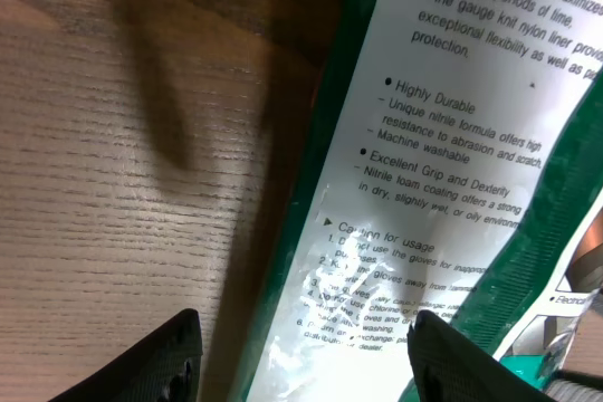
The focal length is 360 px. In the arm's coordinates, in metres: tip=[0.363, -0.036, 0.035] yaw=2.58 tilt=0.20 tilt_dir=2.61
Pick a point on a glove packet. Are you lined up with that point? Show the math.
Glove packet: pixel (328, 295)
Where the gripper would land: (288, 289)
Offset right in the image: about 0.011 m
Offset up in the image: about -0.001 m
Image right, in the arm's axes = (cos(yaw), sin(yaw)) = (cos(2.58), sin(2.58)) = (-0.846, 0.533)
Image up, in the arm's axes = (-sin(yaw), cos(yaw)) = (-0.533, -0.846)
Move = offset right * image right + offset up * image up = 0.011 * (-0.846, 0.533) + (-0.001) * (-0.533, -0.846) = (-0.009, 0.007) m
Target = tip + move = (0.363, -0.036) + (-0.009, 0.007) = (0.354, -0.029) m
Distance to move = sqrt((-0.009)^2 + 0.007^2) = 0.011 m
Lined up (within 0.02 m)? 0.011 < 0.02, so yes
